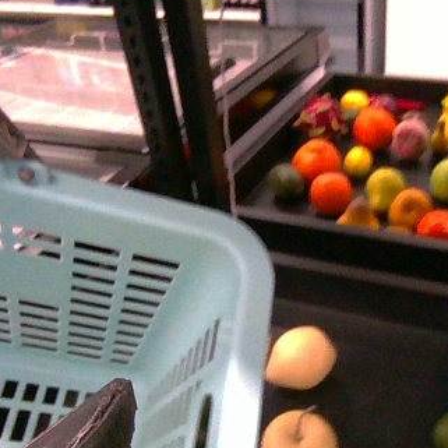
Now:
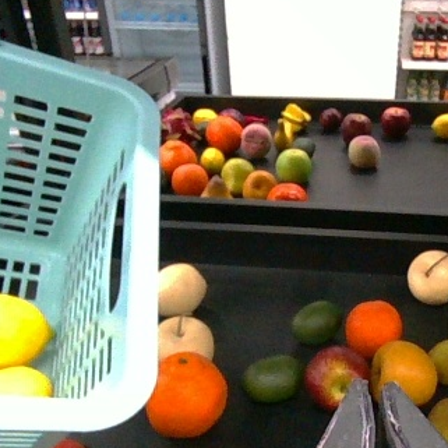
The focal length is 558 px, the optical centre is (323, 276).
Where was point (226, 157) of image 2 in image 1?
[374, 159]
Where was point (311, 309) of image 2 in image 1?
out of view
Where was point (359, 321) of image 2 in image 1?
out of view
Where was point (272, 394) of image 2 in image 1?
out of view
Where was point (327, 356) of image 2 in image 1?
out of view
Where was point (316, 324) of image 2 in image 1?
out of view
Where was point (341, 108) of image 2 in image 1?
out of view
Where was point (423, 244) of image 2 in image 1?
out of view
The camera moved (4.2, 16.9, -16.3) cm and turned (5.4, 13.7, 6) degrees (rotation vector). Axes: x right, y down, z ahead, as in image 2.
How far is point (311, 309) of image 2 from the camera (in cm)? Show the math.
In image 1: out of view, so can't triangulate
Depth by eye ≈ 81.5 cm
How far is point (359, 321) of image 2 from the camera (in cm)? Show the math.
In image 1: out of view, so can't triangulate
Depth by eye ≈ 77.2 cm
